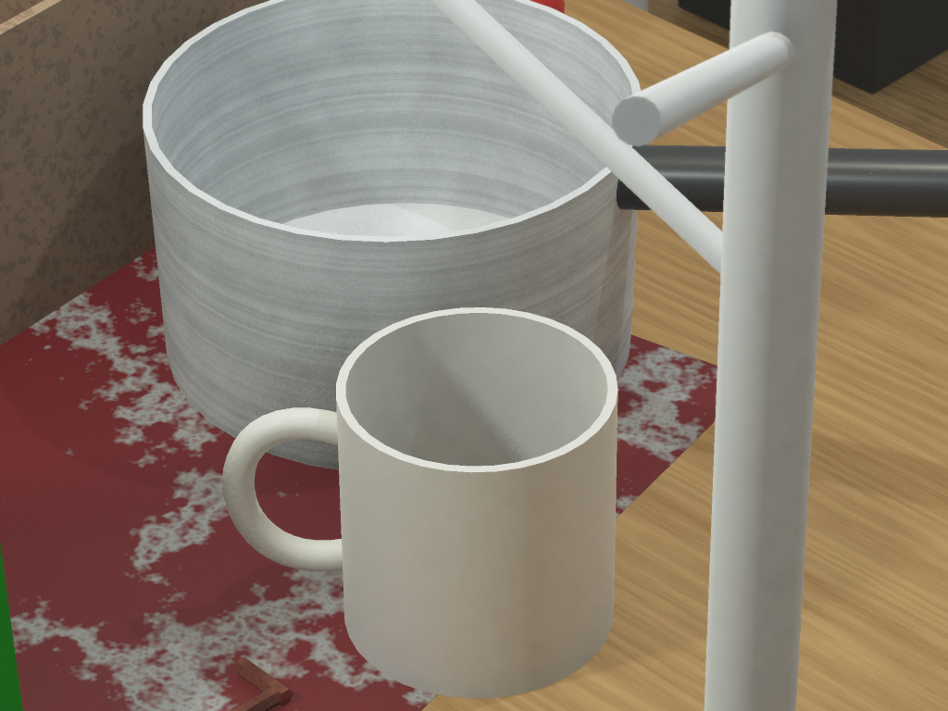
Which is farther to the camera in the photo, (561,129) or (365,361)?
(561,129)

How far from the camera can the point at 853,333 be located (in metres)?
1.255

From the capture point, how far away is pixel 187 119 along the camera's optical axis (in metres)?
1.245

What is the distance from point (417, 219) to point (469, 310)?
0.201 m

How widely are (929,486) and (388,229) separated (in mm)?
239

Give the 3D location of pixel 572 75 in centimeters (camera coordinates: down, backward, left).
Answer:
(-9.9, -125.6, -3.5)

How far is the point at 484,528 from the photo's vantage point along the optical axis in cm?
105.7

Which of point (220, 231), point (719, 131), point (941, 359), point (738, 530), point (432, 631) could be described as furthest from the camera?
point (719, 131)

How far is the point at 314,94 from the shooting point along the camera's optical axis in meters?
1.286

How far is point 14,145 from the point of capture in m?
1.219

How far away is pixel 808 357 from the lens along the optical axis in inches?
29.82

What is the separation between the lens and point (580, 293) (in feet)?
3.869

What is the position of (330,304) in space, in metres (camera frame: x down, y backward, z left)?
(-0.017, -1.150, 0.046)

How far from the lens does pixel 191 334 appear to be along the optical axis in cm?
120.1

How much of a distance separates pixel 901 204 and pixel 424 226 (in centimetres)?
22.9

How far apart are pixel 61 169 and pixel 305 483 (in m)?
0.152

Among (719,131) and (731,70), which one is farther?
(719,131)

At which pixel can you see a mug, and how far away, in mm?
[455,535], 1059 mm
